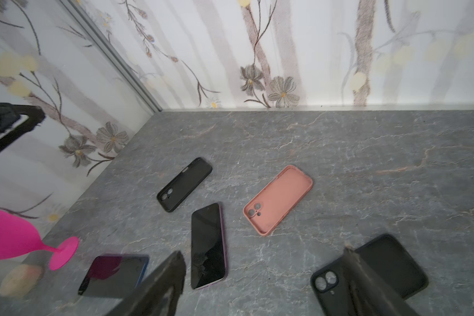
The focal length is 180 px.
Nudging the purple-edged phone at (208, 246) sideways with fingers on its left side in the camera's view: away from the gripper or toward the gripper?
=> toward the gripper
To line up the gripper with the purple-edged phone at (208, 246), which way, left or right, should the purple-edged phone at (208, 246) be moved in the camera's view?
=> right
